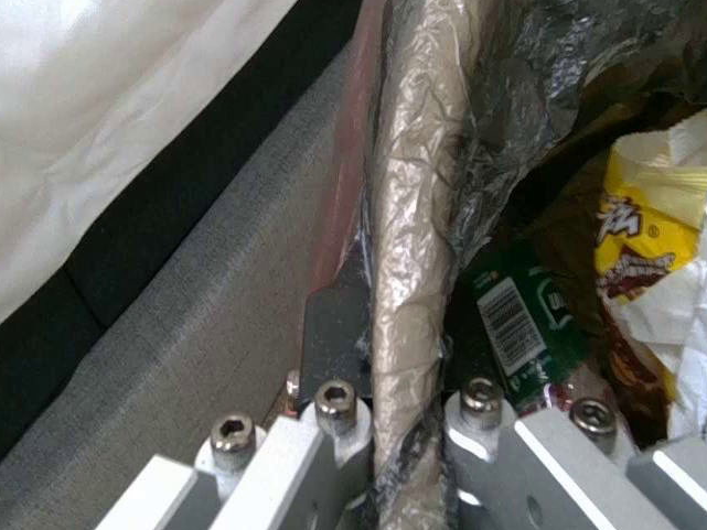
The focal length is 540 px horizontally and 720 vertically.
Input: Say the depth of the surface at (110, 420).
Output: 370 millimeters.
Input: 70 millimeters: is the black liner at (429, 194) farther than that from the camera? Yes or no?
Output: Yes.
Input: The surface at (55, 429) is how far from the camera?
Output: 351 millimeters.
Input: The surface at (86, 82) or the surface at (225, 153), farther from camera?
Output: The surface at (225, 153).
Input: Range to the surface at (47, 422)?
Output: 349 millimeters.
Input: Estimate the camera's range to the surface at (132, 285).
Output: 374 millimeters.
